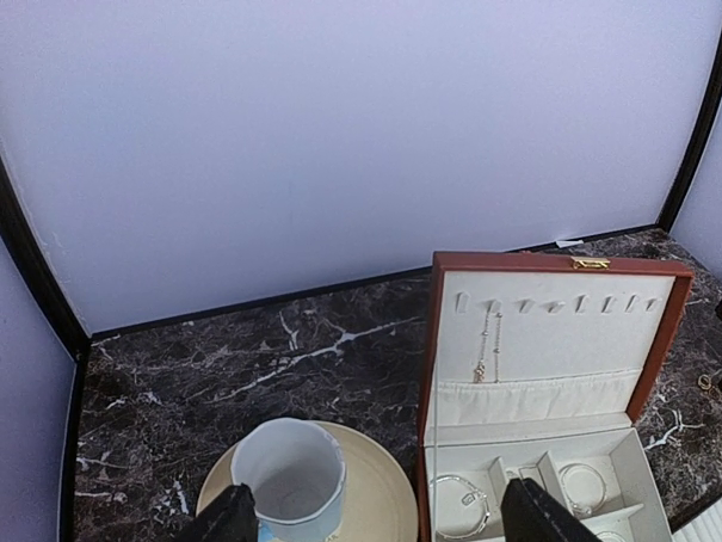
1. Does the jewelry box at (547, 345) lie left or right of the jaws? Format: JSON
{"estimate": "right"}
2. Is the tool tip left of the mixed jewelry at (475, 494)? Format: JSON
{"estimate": true}
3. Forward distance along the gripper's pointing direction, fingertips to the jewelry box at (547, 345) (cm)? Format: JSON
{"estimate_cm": 21.1}
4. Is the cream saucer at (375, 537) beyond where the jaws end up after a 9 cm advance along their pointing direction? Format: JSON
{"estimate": true}
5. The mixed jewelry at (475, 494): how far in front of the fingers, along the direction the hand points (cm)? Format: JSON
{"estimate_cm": 17.9}
